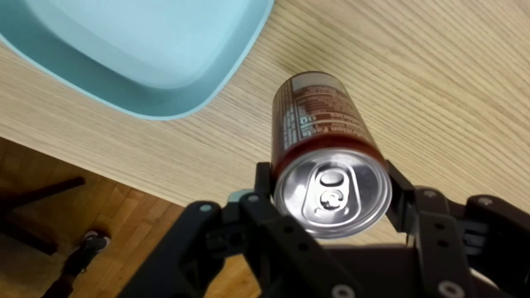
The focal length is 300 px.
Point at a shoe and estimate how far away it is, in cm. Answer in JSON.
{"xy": [96, 240], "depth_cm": 138.5}
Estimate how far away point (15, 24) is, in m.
0.21
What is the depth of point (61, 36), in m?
0.23
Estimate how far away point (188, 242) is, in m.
0.10
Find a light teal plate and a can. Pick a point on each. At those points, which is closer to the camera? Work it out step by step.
Light teal plate: pixel (148, 54), depth ≈ 24.7 cm
Can: pixel (330, 174), depth ≈ 13.5 cm
Comparison: 13.5 < 24.7
Closer to the camera: can
